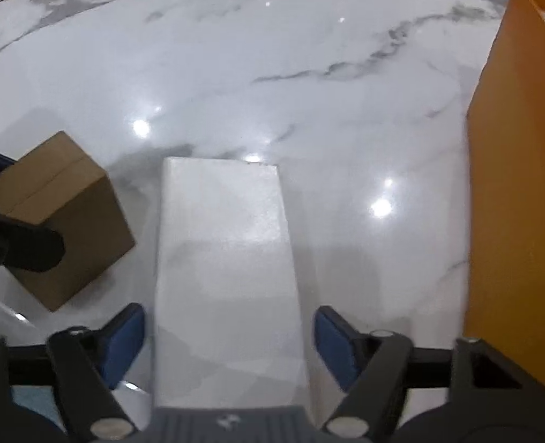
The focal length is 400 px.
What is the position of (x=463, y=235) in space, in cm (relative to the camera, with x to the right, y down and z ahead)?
(11.1, 0.8, 21.6)

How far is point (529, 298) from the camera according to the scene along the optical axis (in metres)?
0.13

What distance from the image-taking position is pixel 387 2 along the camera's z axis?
382 millimetres

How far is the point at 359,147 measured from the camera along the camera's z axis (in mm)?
249

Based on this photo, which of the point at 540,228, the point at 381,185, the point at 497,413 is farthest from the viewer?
the point at 381,185

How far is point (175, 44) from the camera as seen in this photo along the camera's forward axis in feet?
1.02

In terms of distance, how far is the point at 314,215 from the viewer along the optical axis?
0.715ft

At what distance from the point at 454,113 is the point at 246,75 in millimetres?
161

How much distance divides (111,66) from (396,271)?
263 millimetres

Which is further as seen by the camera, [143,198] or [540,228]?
[143,198]

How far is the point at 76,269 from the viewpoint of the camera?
0.562 feet

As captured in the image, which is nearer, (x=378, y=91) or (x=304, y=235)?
(x=304, y=235)

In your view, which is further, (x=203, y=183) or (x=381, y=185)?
(x=381, y=185)

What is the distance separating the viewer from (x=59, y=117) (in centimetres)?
25.6

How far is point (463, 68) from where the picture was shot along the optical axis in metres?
0.32

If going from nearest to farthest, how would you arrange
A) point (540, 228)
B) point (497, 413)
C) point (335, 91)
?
point (497, 413), point (540, 228), point (335, 91)

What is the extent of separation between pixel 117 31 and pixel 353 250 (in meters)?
0.29

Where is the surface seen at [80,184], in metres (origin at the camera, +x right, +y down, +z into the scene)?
(-0.077, -0.015, 0.149)

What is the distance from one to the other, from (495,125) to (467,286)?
9.5 centimetres

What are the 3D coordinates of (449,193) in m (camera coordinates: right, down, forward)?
(0.110, -0.017, 0.232)

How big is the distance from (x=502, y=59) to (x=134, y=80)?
26.1 cm

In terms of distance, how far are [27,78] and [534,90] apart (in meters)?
0.37

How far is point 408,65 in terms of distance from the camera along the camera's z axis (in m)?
0.31
